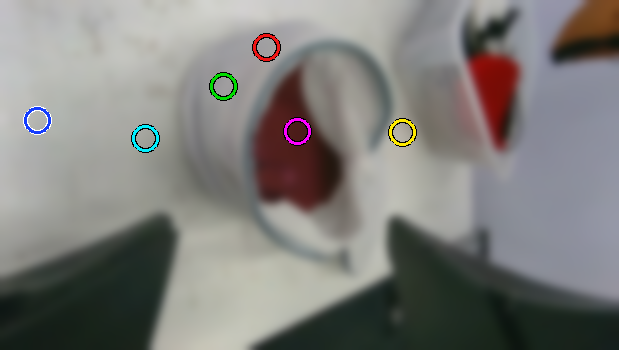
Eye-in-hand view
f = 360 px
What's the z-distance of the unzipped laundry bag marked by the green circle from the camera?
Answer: 0.221 m, roughly.
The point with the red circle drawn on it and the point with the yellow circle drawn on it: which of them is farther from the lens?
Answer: That would be the point with the yellow circle drawn on it.
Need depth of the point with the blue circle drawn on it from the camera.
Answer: It's about 0.206 m away.
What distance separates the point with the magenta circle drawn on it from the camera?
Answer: That's 0.322 m.
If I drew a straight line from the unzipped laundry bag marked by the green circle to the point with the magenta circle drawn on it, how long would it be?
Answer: Approximately 0.111 m.
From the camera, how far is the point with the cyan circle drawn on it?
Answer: Its depth is about 0.255 m.
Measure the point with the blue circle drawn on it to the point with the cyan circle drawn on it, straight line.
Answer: Approximately 0.066 m.
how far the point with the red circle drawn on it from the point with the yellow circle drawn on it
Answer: roughly 0.360 m
